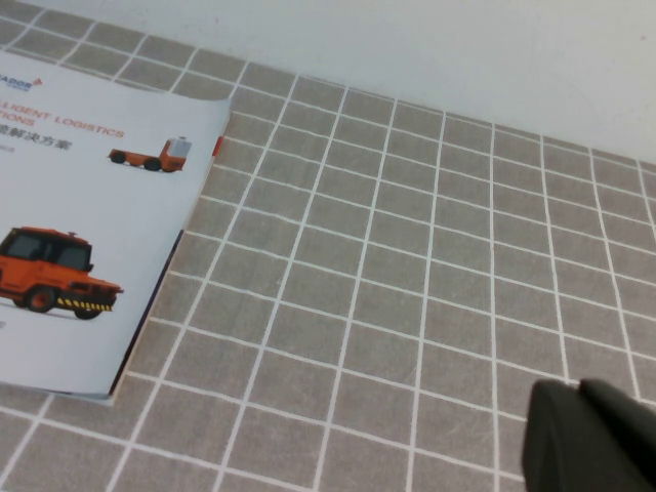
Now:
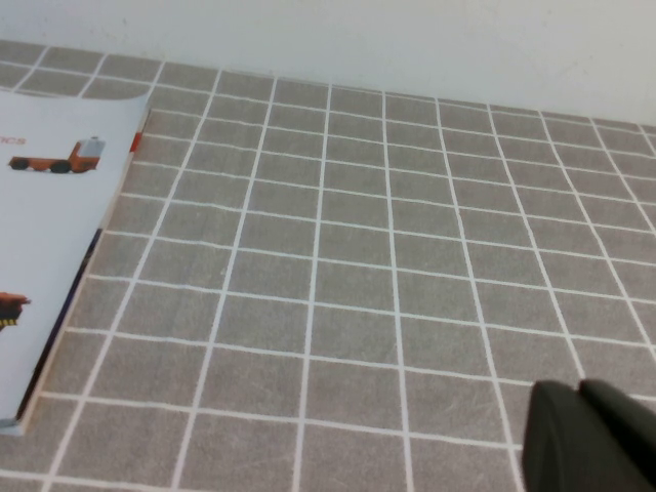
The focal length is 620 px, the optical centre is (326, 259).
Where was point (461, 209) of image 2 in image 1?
[496, 244]
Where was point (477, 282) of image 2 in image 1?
[496, 318]
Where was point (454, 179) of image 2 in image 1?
[495, 213]
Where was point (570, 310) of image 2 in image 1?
[575, 356]
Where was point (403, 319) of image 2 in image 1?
[425, 345]
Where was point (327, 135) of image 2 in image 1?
[385, 154]
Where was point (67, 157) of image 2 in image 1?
[158, 155]
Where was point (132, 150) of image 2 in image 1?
[214, 154]
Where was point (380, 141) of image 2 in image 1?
[433, 165]
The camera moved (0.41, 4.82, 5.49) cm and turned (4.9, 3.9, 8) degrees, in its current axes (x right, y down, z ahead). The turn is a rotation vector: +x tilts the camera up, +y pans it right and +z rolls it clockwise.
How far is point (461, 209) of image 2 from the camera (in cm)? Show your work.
Same point in image 1: (496, 244)
Lens distortion: small
Without the rotation = (496, 244) rotated by (-4.9, -3.9, -8) degrees = (452, 276)
Shift in y = 276 - 209 = 67 px
Pixels from centre = 276 - 259 = 17 px
Depth = (focal length × move down - pixels from centre × move ahead) / shift = (620 × 4.82 - 17 × 5.49) / 67 = (2988.4 - 93.33) / 67 = 2895.07 / 67 = 43.2 cm
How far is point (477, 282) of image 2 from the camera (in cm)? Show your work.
Same point in image 1: (496, 318)
Lens distortion: small
Without the rotation = (496, 318) rotated by (-4.9, -3.9, -8) degrees = (463, 349)
Shift in y = 349 - 282 = 67 px
Pixels from centre = 349 - 259 = 90 px
Depth = (focal length × move down - pixels from centre × move ahead) / shift = (620 × 4.82 - 90 × 5.49) / 67 = (2988.4 - 494.1) / 67 = 2494.3 / 67 = 37.2 cm
